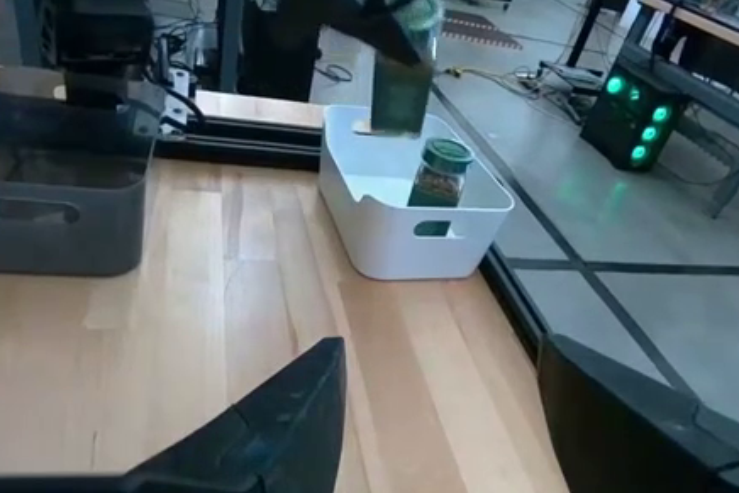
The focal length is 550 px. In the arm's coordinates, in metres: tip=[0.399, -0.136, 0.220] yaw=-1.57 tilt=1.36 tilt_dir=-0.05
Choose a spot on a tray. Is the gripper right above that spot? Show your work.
Tray: pixel (411, 229)
Spot straight below the gripper: below the picture
Error right in the picture ~ 0.044 m
Error up in the picture ~ 0.322 m
Picture right, in the arm's axes = (cos(yaw), sin(yaw)) = (cos(-1.57), sin(-1.57)) = (0.001, -1.000)
Picture up, in the arm's axes = (-sin(yaw), cos(yaw)) = (1.000, 0.001)
Move = error right * picture right + error up * picture up = 0.044 * (0.001, -1.000) + 0.322 * (1.000, 0.001) = (0.322, -0.044) m
Goal = tip + move = (0.399, -0.136) + (0.322, -0.044) = (0.721, -0.180) m
Length of the move = sqrt(0.322**2 + (-0.044)**2) = 0.325 m
Lined up (within 0.02 m)? 0.325 >= 0.02, so no
